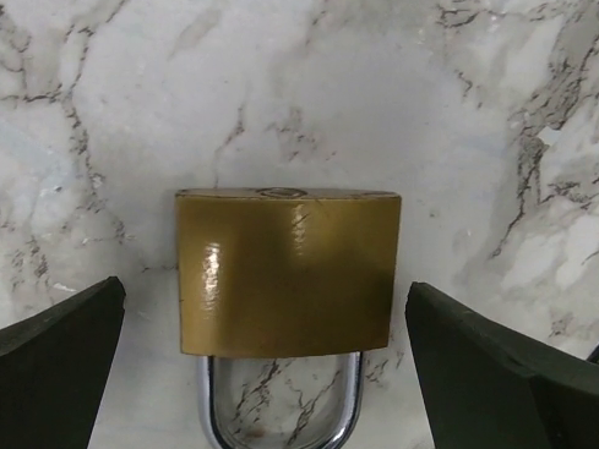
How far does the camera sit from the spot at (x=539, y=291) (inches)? about 6.9 inches
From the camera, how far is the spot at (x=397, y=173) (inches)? about 6.2 inches
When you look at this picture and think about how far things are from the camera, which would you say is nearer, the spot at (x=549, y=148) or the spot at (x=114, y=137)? the spot at (x=114, y=137)
